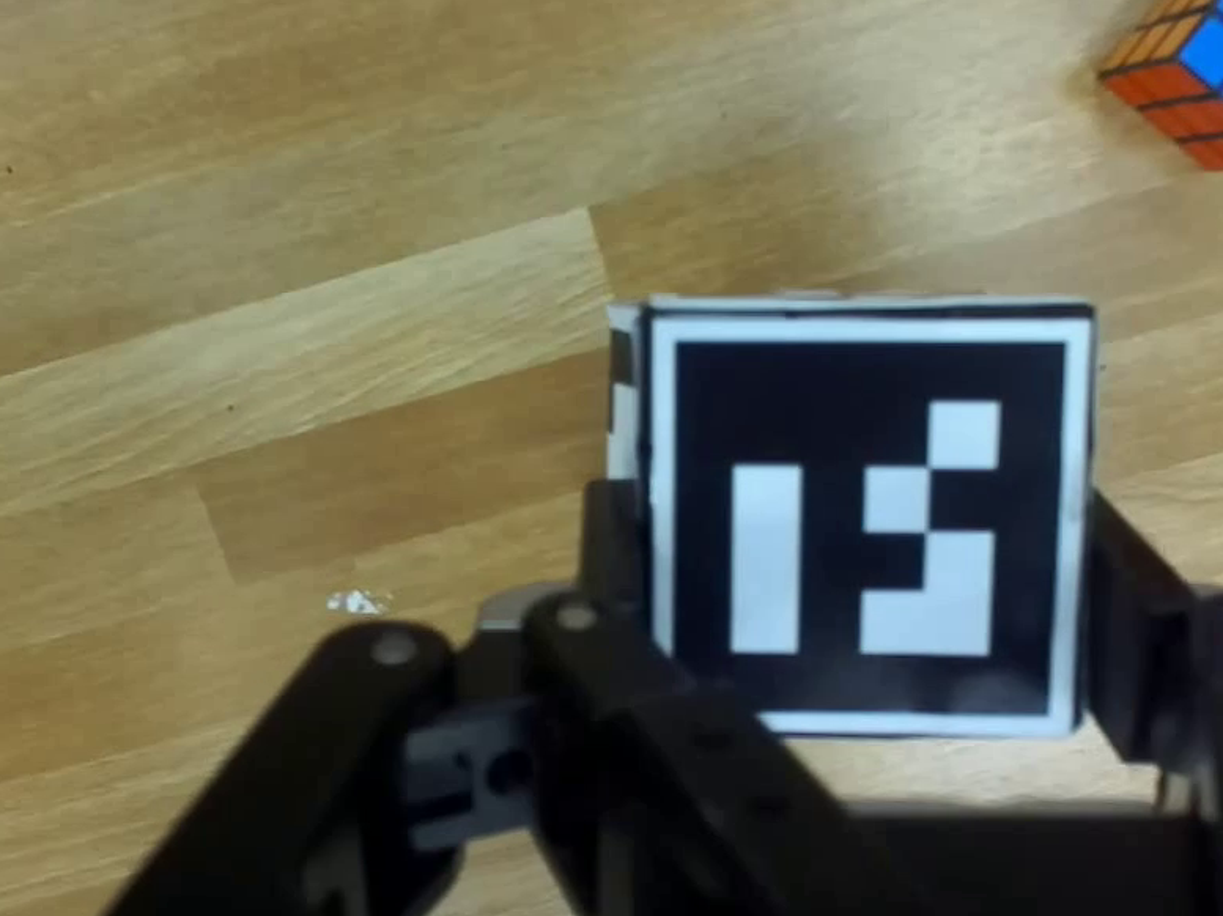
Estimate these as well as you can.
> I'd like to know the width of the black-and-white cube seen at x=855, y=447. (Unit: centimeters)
5.5
